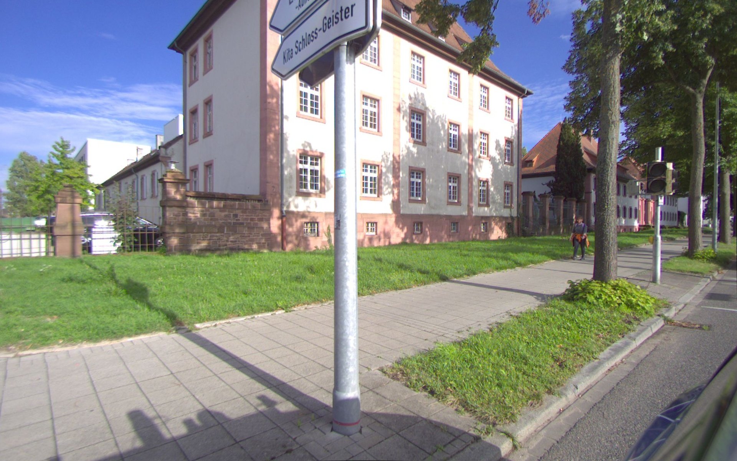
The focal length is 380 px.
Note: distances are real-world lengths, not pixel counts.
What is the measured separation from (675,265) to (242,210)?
1484 centimetres

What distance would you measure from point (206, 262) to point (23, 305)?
13.1 ft

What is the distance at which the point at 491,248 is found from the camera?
1534 centimetres

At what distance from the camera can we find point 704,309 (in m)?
6.93

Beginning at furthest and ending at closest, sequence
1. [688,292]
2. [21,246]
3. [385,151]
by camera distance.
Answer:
[385,151] > [21,246] > [688,292]

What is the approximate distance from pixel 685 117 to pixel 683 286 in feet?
40.3

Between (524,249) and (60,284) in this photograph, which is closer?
(60,284)

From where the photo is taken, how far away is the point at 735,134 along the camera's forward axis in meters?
22.2

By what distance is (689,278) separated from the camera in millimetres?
10273

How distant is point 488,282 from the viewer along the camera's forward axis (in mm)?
8489

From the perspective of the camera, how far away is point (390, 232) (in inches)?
810

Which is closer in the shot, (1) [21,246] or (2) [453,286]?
(2) [453,286]

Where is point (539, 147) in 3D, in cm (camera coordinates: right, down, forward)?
(2297, -992, 4992)

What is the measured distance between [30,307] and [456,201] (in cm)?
2209

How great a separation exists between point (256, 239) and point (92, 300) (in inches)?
356

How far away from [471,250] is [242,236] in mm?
8653

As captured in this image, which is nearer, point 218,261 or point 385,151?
point 218,261

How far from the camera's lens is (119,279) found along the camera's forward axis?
25.0 feet

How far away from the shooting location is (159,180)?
13224mm

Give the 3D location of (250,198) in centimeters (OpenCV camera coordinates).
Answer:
(-443, -104, 1490)

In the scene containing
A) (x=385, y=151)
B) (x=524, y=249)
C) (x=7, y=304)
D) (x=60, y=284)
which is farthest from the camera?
(x=385, y=151)

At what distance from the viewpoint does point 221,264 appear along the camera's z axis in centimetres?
939

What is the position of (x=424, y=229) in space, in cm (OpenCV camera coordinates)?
(358, 16, 2247)
